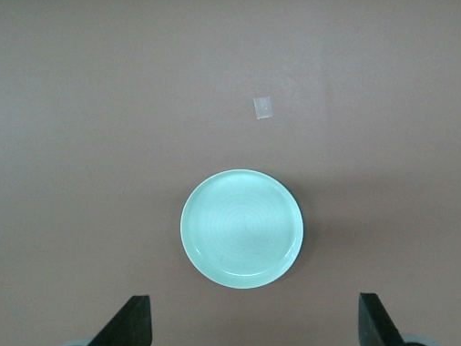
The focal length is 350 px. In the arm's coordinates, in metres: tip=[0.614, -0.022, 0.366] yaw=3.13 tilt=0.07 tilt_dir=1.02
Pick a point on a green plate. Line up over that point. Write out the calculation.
Green plate: pixel (240, 217)
Where the gripper would land: (279, 173)
Offset right in the image ≈ -0.059 m
Offset up in the image ≈ -0.066 m
Image right, in the arm's axes = (cos(yaw), sin(yaw)) = (cos(3.13), sin(3.13)) = (-1.000, 0.012)
Image up, in the arm's axes = (-sin(yaw), cos(yaw)) = (-0.012, -1.000)
Move = offset right · image right + offset up · image up = -0.059 · (-1.000, 0.012) + (-0.066) · (-0.012, -1.000) = (0.060, 0.065) m
Goal = tip + move = (0.614, -0.022) + (0.060, 0.065) = (0.674, 0.043) m
Distance to move = √(0.060² + 0.065²) = 0.088 m
Lined up already (within 0.02 m)? 0.088 ≥ 0.02, so no
